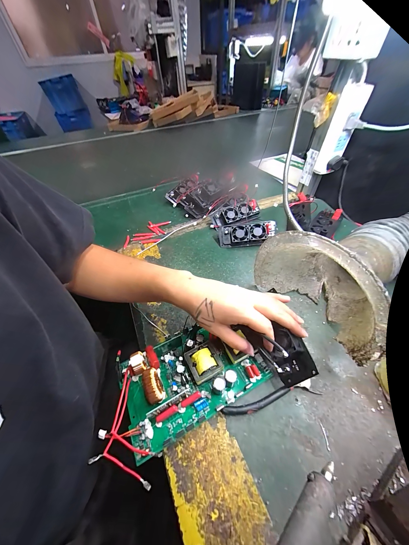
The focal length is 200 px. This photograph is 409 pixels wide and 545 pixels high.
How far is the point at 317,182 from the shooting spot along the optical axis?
1.852 feet

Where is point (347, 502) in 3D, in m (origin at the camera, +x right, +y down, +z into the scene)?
(0.157, 0.252, 0.215)

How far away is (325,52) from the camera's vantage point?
1.243ft

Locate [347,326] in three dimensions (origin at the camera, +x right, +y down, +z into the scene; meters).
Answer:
(0.230, 0.087, 0.316)

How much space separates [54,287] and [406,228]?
1.803 feet

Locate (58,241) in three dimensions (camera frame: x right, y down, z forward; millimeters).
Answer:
(-194, -41, 260)

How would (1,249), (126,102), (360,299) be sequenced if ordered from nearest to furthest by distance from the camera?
1. (1,249)
2. (360,299)
3. (126,102)

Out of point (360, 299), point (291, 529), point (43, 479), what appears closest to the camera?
point (291, 529)

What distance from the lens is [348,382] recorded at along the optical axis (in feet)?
0.953

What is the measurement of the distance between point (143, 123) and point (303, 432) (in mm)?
1636

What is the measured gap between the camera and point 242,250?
0.477 meters

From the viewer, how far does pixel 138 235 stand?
52.6 cm

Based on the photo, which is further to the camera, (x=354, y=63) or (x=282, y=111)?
(x=282, y=111)

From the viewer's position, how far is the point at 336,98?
43.0 cm

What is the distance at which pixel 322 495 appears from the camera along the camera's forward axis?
153mm

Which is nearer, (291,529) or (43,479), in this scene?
(291,529)

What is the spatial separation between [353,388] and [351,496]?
11.7cm

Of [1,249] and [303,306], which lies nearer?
[1,249]

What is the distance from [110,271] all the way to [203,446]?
0.267 m

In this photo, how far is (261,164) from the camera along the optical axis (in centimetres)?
80.8

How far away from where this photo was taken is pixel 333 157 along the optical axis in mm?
487

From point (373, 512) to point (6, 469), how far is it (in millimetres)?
358

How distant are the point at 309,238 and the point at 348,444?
26.4cm
